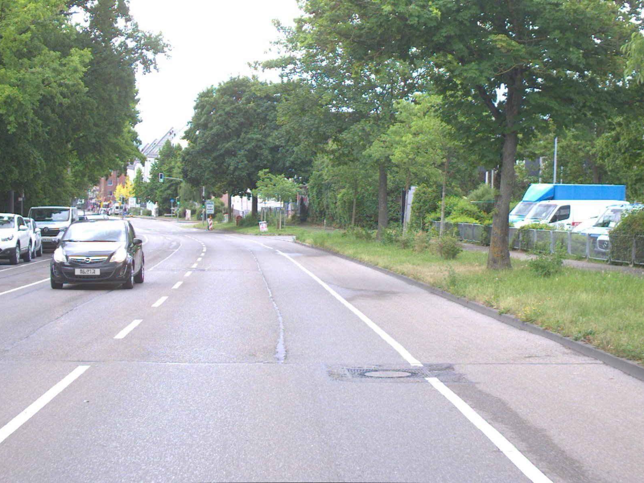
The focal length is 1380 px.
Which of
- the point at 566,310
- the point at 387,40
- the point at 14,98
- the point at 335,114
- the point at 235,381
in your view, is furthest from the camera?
the point at 335,114

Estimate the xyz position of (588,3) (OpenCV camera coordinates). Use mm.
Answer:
(5107, -4527, 26517)

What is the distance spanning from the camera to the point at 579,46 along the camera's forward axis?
27.6m

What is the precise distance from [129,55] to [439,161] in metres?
24.5

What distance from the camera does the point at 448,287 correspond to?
27.6 meters

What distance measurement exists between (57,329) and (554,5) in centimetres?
1309

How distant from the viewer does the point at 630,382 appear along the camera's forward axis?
13.2 meters

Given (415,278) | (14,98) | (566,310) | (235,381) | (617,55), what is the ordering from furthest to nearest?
1. (14,98)
2. (415,278)
3. (617,55)
4. (566,310)
5. (235,381)

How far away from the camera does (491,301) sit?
75.0 feet

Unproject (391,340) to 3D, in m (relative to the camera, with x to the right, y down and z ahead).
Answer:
(0.86, 1.22, 17.15)

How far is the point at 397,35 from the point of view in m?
29.2

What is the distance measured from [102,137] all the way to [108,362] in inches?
2269

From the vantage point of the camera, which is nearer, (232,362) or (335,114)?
(232,362)

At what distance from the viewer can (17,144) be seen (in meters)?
58.9

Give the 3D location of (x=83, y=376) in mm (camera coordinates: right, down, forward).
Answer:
(-2257, 1271, 13021)

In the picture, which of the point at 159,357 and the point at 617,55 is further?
the point at 617,55

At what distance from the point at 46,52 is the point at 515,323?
43.1 meters

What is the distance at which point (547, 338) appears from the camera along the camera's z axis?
57.8 ft

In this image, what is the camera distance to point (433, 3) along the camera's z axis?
2756 centimetres

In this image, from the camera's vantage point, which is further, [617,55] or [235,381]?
[617,55]

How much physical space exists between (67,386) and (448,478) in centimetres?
497

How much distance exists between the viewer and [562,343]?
16780 mm

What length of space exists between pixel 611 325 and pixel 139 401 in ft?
23.2
